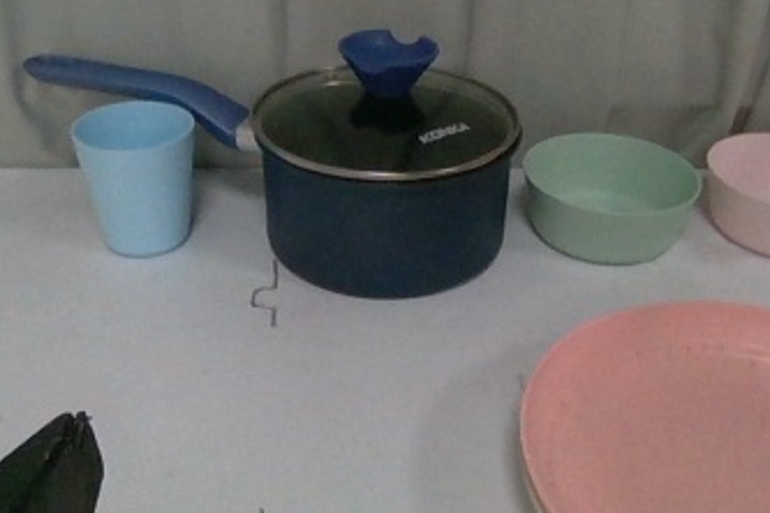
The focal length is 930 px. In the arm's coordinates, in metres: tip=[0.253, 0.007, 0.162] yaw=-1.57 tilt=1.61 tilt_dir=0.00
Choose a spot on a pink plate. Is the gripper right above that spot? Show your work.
Pink plate: at (766, 458)
Going straight down, the gripper lands: below the picture
Error right in the picture ≈ 0.190 m
Error up in the picture ≈ 0.258 m
Picture right, in the arm's axes = (cos(yaw), sin(yaw)) = (cos(-1.57), sin(-1.57)) = (0.001, -1.000)
Picture up, in the arm's axes = (-sin(yaw), cos(yaw)) = (1.000, 0.001)
Move = error right × picture right + error up × picture up = 0.190 × (0.001, -1.000) + 0.258 × (1.000, 0.001) = (0.258, -0.190) m
New position = tip + move = (0.253, 0.007) + (0.258, -0.190) = (0.511, -0.183) m
Distance to move = √(0.258² + (-0.190)²) = 0.320 m
Lined up (within 0.02 m)? 0.320 ≥ 0.02, so no
